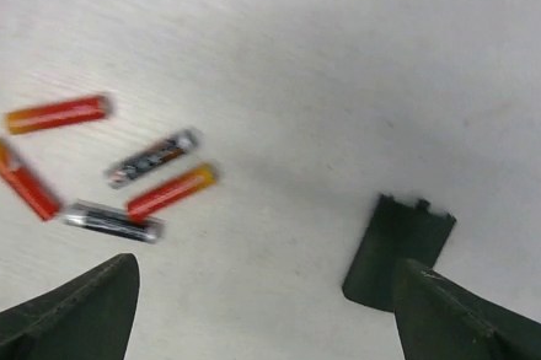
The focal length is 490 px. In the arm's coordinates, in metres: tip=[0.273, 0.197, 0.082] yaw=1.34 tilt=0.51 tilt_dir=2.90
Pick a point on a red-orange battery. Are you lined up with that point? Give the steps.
Red-orange battery: at (3, 159)
Going straight down, the gripper lands at: (265, 185)
Error right in the picture ~ -0.115 m
Error up in the picture ~ 0.015 m
Picture right, in the arm's axes = (cos(yaw), sin(yaw)) = (cos(1.34), sin(1.34)) = (0.229, 0.973)
Picture up, in the arm's axes = (-sin(yaw), cos(yaw)) = (-0.973, 0.229)
Move = error right * picture right + error up * picture up = -0.115 * (0.229, 0.973) + 0.015 * (-0.973, 0.229) = (-0.041, -0.108) m
Goal = tip + move = (0.273, 0.197) + (-0.041, -0.108) = (0.232, 0.089) m
Length of the move = sqrt((-0.041)**2 + (-0.108)**2) = 0.116 m
Lined up (within 0.02 m)? 0.116 >= 0.02, so no
